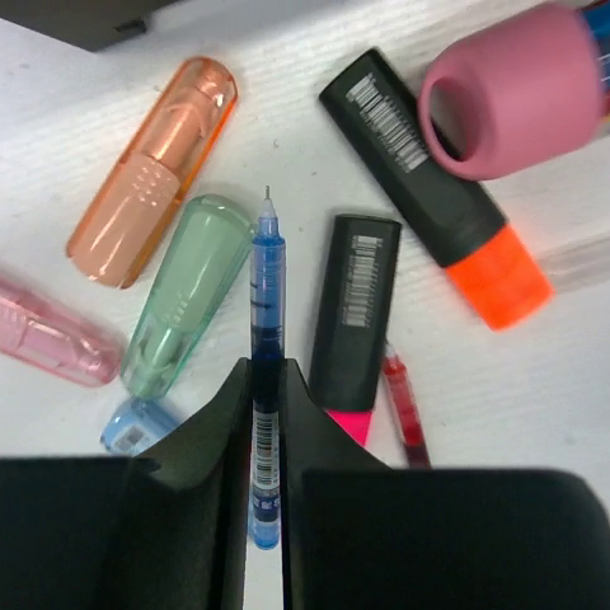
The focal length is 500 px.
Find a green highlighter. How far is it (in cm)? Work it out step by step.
Pixel: (209, 250)
Edge pixels: (154, 284), (214, 312)
Size in the image = √((214 - 154)² + (312 - 284)²) = 66 px
Physical size ≈ 2.4 cm
Distance from the camera = focal length · physical size / size in the image = 500 · 2.4 / 66 = 18.2 cm
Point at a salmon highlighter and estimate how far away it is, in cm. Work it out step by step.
Pixel: (121, 229)
Edge pixels: (90, 278), (221, 65)
Size in the image = √((221 - 90)² + (278 - 65)²) = 250 px
Physical size ≈ 8.5 cm
Distance from the camera = focal length · physical size / size in the image = 500 · 8.5 / 250 = 17.0 cm
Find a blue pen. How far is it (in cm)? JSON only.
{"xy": [267, 261], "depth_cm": 13.0}
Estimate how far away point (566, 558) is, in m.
0.031
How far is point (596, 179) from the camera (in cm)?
17.3
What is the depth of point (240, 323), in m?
0.194
